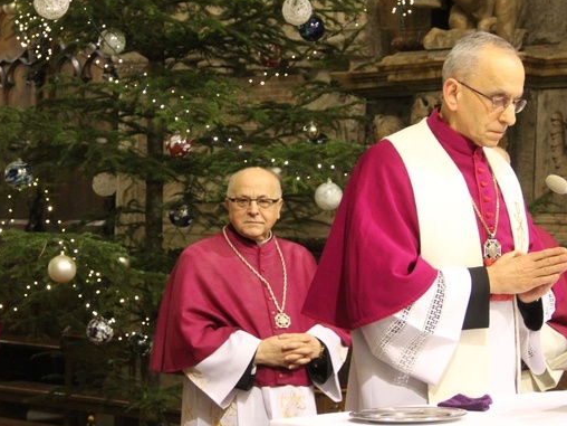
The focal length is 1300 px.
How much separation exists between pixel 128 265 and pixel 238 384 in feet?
4.66

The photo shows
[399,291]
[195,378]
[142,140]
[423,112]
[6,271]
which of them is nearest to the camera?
[399,291]

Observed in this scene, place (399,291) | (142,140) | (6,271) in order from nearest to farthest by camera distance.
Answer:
1. (399,291)
2. (6,271)
3. (142,140)

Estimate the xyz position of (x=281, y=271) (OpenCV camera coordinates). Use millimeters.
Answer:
(-6, 219, 4930)

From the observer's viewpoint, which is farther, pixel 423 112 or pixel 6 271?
pixel 423 112

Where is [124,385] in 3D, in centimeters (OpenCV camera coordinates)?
(-76, 82, 619)

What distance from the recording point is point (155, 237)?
6.46 meters

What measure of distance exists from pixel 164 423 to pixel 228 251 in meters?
1.52

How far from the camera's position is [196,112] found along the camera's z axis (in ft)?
18.9

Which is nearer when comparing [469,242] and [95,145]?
[469,242]

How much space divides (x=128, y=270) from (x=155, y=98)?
784 mm

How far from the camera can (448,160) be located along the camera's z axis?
3.80 metres

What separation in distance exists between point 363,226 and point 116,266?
2420 mm

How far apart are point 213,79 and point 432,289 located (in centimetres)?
294

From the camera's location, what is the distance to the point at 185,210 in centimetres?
622

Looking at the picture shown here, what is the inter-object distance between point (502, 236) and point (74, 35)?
10.6 feet

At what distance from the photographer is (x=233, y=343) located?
463 cm

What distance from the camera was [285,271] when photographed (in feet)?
16.2

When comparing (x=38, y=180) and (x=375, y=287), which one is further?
(x=38, y=180)

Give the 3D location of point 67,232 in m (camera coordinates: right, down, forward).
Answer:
(-1.06, 0.09, 6.38)

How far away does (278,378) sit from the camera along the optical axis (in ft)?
15.5

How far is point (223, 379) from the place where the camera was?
4617 mm

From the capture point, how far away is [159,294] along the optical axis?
597 cm
